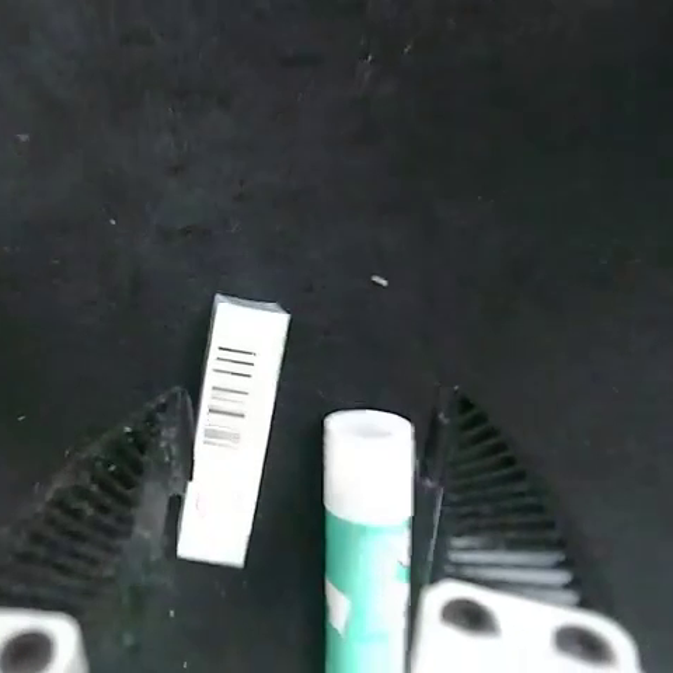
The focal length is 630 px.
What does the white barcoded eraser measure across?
15 millimeters.
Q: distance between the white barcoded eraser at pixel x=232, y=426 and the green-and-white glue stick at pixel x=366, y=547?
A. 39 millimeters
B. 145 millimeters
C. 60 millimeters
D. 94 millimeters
A
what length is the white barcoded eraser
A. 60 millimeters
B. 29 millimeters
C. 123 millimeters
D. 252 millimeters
A
